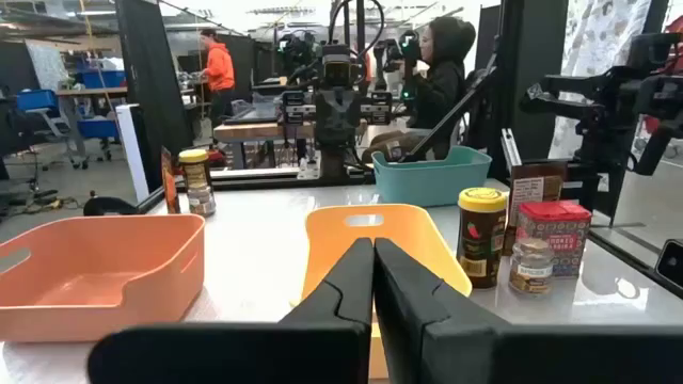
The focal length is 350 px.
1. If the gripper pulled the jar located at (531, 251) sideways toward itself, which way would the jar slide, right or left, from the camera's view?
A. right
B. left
B.
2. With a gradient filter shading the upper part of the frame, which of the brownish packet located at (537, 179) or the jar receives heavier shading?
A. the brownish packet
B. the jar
A.
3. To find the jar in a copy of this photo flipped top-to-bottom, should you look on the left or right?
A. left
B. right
B.
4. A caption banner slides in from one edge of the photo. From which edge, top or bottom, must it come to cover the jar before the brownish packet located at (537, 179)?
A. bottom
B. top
A.
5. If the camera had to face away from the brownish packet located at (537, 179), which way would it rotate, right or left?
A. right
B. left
B.
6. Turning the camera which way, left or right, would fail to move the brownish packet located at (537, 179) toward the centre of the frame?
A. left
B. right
A.
